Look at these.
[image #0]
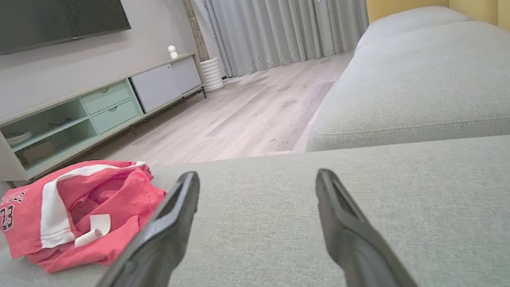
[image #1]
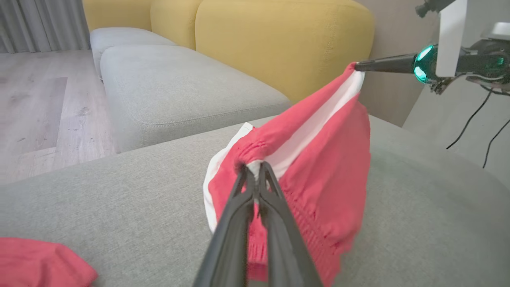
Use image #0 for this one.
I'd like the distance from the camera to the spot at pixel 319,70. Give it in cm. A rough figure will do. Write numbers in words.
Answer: Two hundred eighty-eight centimetres.
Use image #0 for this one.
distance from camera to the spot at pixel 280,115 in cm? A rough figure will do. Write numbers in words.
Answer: One hundred ninety-one centimetres.
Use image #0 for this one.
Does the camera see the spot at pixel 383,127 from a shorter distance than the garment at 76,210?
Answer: No.
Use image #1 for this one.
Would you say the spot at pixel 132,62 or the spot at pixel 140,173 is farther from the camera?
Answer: The spot at pixel 132,62.
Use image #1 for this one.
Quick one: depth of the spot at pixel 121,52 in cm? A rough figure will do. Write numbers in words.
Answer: Ninety-five centimetres.
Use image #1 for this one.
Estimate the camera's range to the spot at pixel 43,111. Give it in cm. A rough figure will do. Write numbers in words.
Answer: One hundred eight centimetres.
